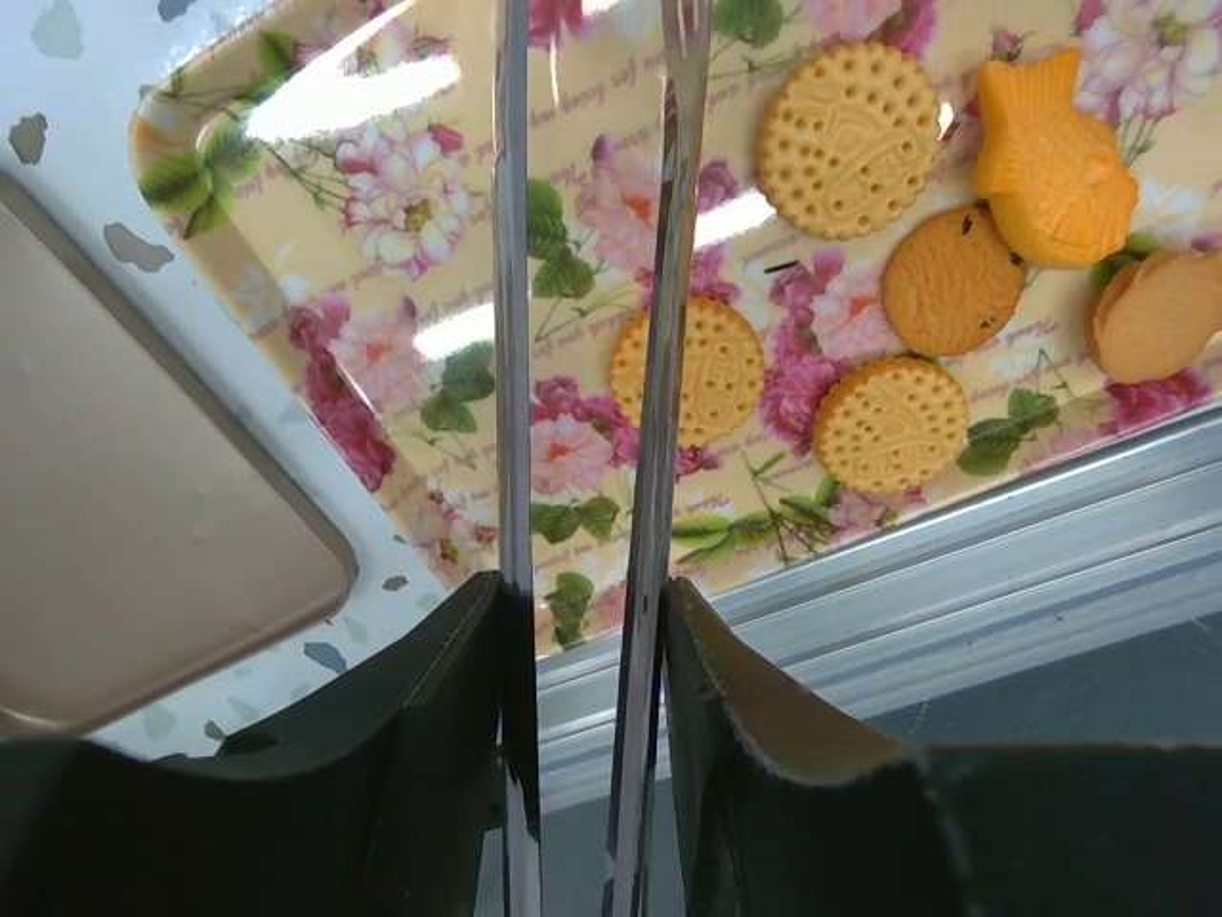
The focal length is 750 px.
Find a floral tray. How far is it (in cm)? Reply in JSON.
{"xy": [316, 153], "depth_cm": 20.4}
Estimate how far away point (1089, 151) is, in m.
0.189
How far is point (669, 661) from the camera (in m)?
0.133
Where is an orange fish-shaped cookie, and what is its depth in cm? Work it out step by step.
Position in the image: (1054, 182)
Opposite edges: (1001, 63), (1089, 264)
Span in pixels = sqrt((1089 - 1001)^2 + (264 - 63)^2) = 219 px
Real span ≈ 5.7 cm
Depth = focal length * real span / span in pixels = 750 * 5.7 / 219 = 19.5 cm
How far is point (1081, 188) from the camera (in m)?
0.189
